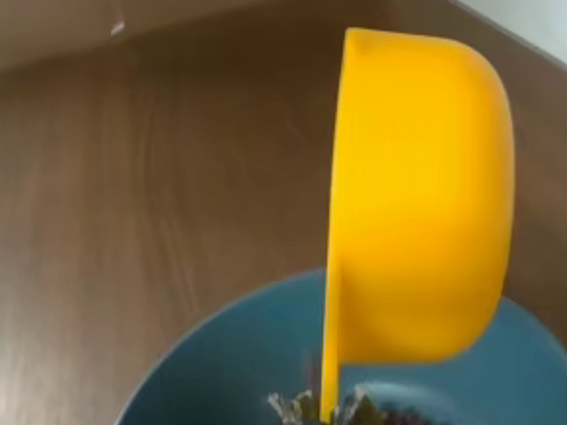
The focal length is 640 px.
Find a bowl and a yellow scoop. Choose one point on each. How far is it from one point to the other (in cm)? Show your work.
Bowl: pixel (511, 396), depth ≈ 24.6 cm
Yellow scoop: pixel (419, 223), depth ≈ 9.5 cm
Gap in the image plane ≈ 9.3 cm
Depth gap = 24.6 - 9.5 = 15.1 cm
Distance = √(gap in the image plane² + depth gap²) = √(9.3² + 15.1²) = 17.7 cm
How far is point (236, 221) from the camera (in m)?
0.49
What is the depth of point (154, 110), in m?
0.69
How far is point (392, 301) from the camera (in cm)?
9.7
